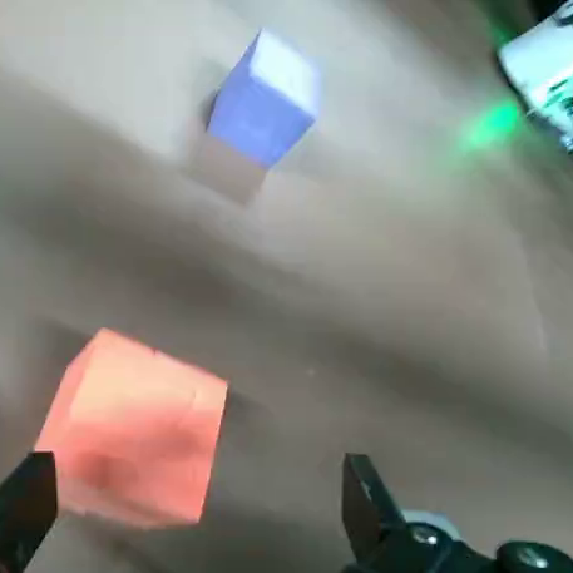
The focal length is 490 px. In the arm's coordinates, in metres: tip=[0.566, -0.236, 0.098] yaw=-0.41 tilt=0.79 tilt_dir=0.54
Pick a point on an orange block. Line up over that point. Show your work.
Orange block: pixel (138, 421)
Going straight down, the gripper lands at: (155, 477)
Gap right in the image ≈ -0.009 m
Gap up in the image ≈ 0.020 m
Image right, in the arm's axes = (cos(yaw), sin(yaw)) = (cos(-0.41), sin(-0.41)) = (0.917, -0.399)
Image up, in the arm's axes = (-sin(yaw), cos(yaw)) = (0.399, 0.917)
Move = gap right · image right + gap up · image up = -0.009 · (0.917, -0.399) + 0.020 · (0.399, 0.917) = (0.000, 0.022) m
Target = tip + move = (0.566, -0.236) + (0.000, 0.022) = (0.566, -0.214) m
Distance to move = √(0.000² + 0.022²) = 0.022 m
Already lined up (within 0.02 m)? 0.022 ≥ 0.02, so no
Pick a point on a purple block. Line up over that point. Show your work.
Purple block: pixel (265, 99)
Going straight down, the gripper lands at: (155, 477)
Gap right in the image ≈ 0.061 m
Gap up in the image ≈ 0.252 m
Image right, in the arm's axes = (cos(yaw), sin(yaw)) = (cos(-0.41), sin(-0.41)) = (0.917, -0.399)
Image up, in the arm's axes = (-sin(yaw), cos(yaw)) = (0.399, 0.917)
Move = gap right · image right + gap up · image up = 0.061 · (0.917, -0.399) + 0.252 · (0.399, 0.917) = (0.156, 0.207) m
Target = tip + move = (0.566, -0.236) + (0.156, 0.207) = (0.722, -0.029) m
Distance to move = √(0.156² + 0.207²) = 0.259 m
Already lined up (within 0.02 m)? 0.259 ≥ 0.02, so no
